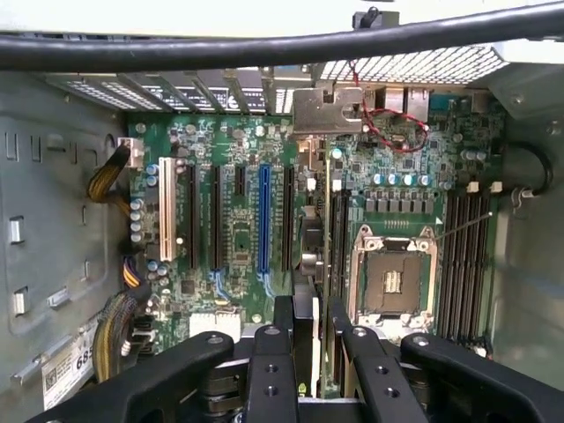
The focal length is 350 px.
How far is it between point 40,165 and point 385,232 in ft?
0.84

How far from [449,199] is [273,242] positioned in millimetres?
157

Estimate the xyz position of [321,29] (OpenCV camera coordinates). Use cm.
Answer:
(1.6, -7.6, 14.0)

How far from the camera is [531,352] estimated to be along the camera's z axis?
0.26 meters

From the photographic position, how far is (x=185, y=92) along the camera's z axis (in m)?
0.23

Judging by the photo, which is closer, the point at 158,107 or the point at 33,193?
the point at 33,193

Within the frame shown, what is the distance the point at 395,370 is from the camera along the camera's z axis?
3.37 inches

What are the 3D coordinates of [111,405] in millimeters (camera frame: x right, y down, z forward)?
(-36, 40, 73)

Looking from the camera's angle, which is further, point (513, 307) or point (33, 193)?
point (513, 307)

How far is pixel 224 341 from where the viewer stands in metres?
0.10

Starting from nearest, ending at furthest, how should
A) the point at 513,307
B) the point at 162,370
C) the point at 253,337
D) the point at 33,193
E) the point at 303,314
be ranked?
the point at 162,370 < the point at 253,337 < the point at 303,314 < the point at 33,193 < the point at 513,307

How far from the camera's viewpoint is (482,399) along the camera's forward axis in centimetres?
8.5

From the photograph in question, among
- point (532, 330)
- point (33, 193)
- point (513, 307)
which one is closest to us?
point (33, 193)

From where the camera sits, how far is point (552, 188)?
0.25 meters

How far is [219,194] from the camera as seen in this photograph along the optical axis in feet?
0.95

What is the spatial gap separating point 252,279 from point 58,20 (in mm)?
225

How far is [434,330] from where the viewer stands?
12.40 inches

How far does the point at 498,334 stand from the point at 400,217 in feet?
0.44

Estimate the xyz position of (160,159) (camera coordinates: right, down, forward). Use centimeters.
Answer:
(-9.7, -4.6, 28.0)

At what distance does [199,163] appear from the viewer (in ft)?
0.97

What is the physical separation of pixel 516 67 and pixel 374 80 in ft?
0.29

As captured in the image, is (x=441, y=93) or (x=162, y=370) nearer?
(x=162, y=370)

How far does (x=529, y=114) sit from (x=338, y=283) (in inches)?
7.40
